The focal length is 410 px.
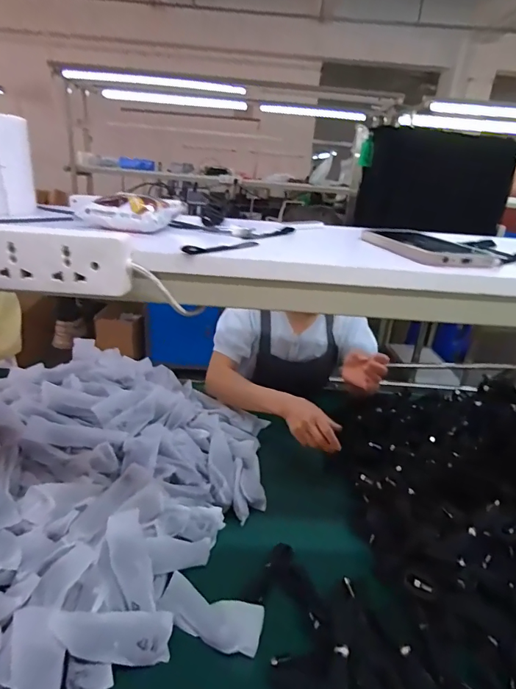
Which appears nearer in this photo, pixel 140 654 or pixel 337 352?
pixel 140 654

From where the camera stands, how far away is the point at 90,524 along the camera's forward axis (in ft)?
1.89

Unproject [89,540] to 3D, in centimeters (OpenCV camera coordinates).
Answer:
(-23.0, 26.7, 56.0)

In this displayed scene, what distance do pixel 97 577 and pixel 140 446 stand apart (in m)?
0.22

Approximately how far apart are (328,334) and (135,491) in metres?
0.62

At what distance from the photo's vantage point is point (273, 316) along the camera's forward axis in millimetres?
1041

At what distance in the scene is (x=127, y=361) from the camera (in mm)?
988

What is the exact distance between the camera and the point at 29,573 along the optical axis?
0.51 metres

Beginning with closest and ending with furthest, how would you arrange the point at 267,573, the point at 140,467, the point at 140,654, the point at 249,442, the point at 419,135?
1. the point at 140,654
2. the point at 267,573
3. the point at 140,467
4. the point at 249,442
5. the point at 419,135

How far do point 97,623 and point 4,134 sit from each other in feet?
1.90

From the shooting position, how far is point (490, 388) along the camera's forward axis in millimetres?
808

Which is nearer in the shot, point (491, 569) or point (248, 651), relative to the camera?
point (248, 651)

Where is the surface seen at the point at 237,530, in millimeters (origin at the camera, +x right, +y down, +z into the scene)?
(-35, 313, 694)

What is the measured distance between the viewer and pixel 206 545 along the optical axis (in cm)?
65.1

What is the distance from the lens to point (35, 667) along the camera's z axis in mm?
438

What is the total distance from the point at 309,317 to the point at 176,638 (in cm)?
71.0

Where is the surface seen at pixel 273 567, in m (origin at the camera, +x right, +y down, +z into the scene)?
(0.022, 0.331, 0.612)

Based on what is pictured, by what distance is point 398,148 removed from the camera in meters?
1.70

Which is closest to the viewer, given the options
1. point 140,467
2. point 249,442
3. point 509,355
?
point 140,467

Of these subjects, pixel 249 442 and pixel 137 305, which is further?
pixel 137 305

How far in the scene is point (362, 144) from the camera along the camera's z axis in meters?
1.76

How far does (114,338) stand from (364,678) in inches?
93.77

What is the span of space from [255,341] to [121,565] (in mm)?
588
